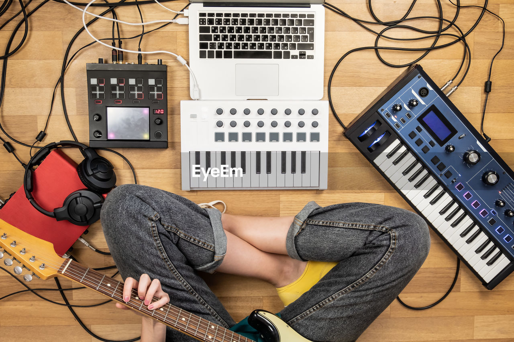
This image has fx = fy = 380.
(1) Does the black headphones fit in 7.3 cm of space side to side? Yes or no?
Solution: No
(2) How long is the laptop keyboard in actual size?
Solution: About 27.0 cm.
(3) length the headphone ear cup at <80, 208> please
Solution: 11.5 cm, roughly.
